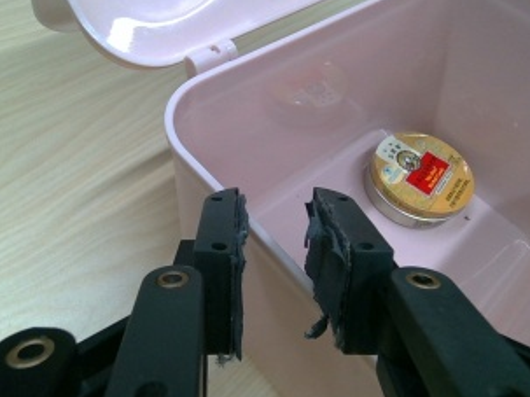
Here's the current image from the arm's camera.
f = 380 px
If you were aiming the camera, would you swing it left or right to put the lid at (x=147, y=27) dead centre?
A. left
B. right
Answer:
A
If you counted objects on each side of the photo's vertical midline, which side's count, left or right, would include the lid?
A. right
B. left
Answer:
B
